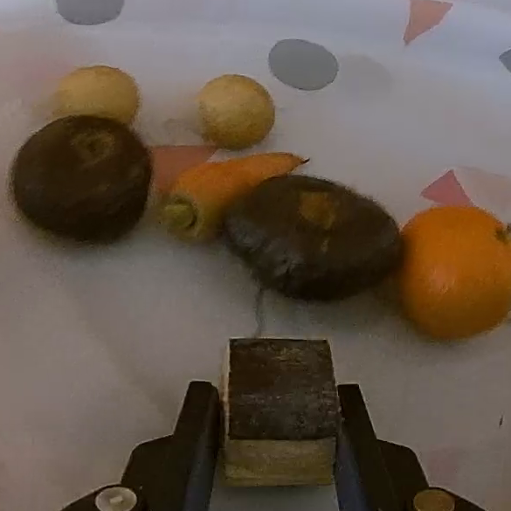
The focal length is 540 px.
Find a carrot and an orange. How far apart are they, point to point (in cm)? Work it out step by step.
Carrot: pixel (228, 183), depth: about 15.4 cm
Orange: pixel (461, 271), depth: about 14.0 cm
Difference in the image plane: about 6.9 cm
Depth difference = 15.4 - 14.0 = 1.4 cm
Total distance = sqrt(difference in the image plane^2 + depth difference^2) = sqrt(6.9^2 + 1.4^2) = 7.0 cm
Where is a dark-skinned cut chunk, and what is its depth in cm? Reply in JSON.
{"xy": [280, 422], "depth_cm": 10.4}
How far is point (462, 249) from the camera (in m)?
0.14
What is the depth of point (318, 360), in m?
0.11
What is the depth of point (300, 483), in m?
0.11
